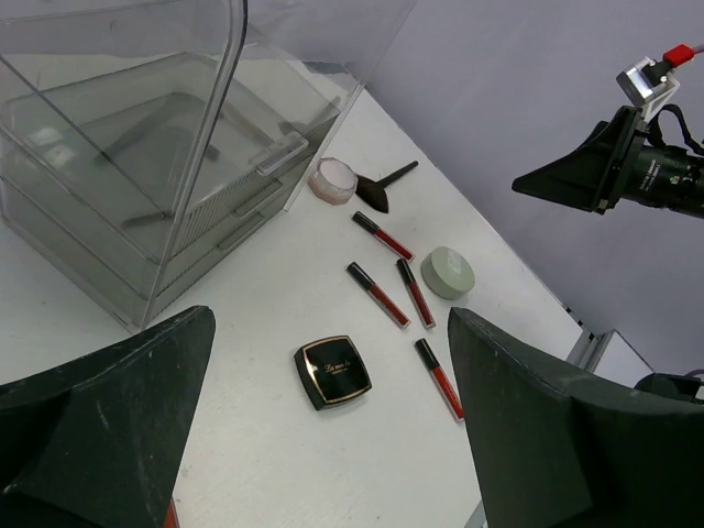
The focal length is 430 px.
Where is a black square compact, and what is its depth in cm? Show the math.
Position in the image: (331, 367)
Edges: (321, 340), (343, 402)
Apparent span = sqrt((343 - 321)**2 + (402 - 340)**2) = 66 px
True span ~ 6.5 cm
Depth = focal length * true span / apparent span = 430 * 6.5 / 66 = 42.3 cm
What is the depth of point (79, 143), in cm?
27.4
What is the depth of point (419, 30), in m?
0.820
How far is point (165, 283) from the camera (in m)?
0.341
